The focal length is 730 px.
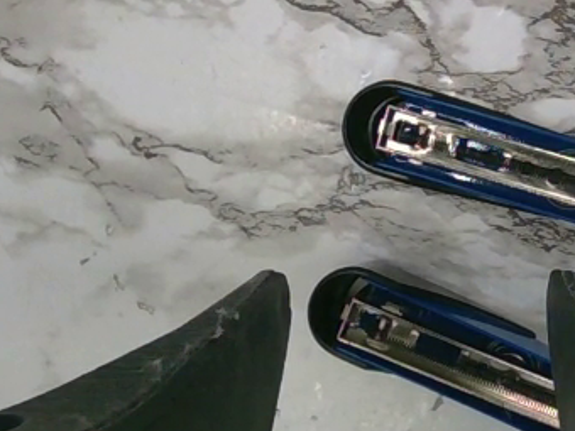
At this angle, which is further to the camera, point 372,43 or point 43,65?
point 43,65

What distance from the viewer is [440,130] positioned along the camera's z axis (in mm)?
202

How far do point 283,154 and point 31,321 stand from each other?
106 millimetres

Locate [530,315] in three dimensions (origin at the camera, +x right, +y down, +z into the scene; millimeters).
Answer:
(76, 32, 223)

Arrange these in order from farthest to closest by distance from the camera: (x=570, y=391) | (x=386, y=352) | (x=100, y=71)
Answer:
(x=100, y=71)
(x=386, y=352)
(x=570, y=391)

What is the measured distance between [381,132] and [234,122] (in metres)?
0.060

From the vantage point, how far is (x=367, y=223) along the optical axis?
0.775 feet

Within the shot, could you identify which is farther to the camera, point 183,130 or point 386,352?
point 183,130

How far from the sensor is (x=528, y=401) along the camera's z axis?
0.199m

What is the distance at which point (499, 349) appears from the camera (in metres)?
0.203

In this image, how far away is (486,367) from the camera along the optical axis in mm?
203

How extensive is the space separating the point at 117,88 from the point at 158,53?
0.060 ft

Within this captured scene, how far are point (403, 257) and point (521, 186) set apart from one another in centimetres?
5.0

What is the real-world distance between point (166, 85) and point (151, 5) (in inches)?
1.03

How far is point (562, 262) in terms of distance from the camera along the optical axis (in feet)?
0.716

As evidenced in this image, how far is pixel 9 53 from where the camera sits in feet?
0.881

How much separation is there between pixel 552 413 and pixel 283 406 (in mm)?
92

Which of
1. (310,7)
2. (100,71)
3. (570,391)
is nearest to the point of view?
(570,391)

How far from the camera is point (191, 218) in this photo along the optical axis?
10.01 inches

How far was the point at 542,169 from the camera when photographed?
0.195m

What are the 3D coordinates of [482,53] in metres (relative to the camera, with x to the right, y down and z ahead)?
(0.060, -0.051, 0.220)

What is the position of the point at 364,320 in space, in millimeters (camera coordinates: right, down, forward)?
(23, 30, 213)

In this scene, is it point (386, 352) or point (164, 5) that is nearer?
point (386, 352)
